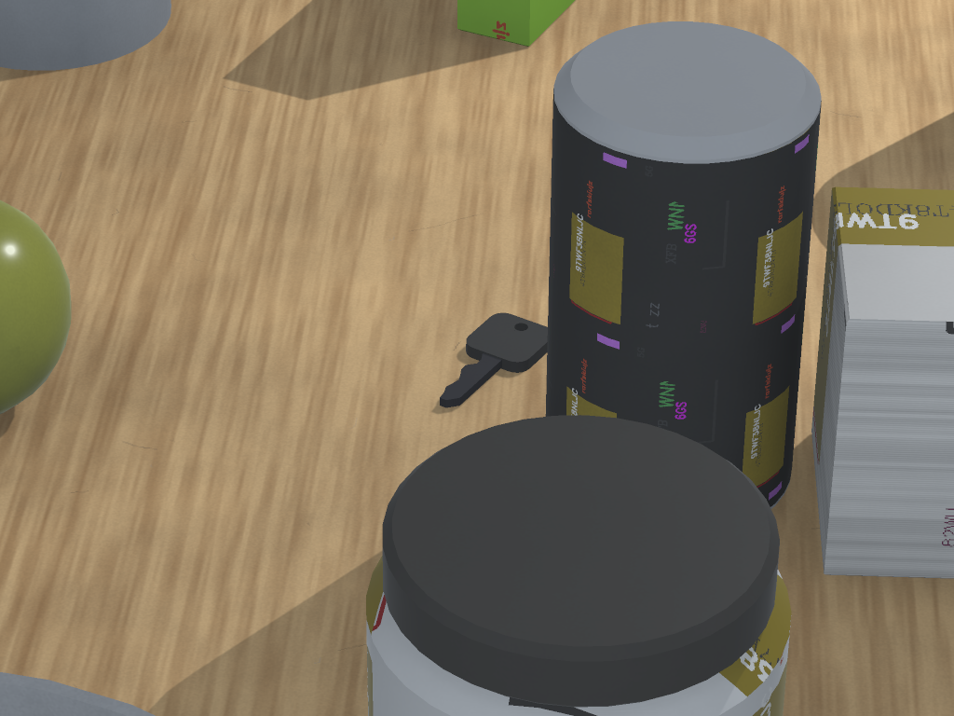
Measured in 3D, the distance from the can located at (684, 238) to the jar located at (578, 579) is 17cm.
Of the point at (799, 53) and the point at (558, 298), the one with the larger depth is the point at (799, 53).
In terms of distance to the camera, between the jar located at (578, 579) and the key located at (496, 352) the larger belongs to the key.
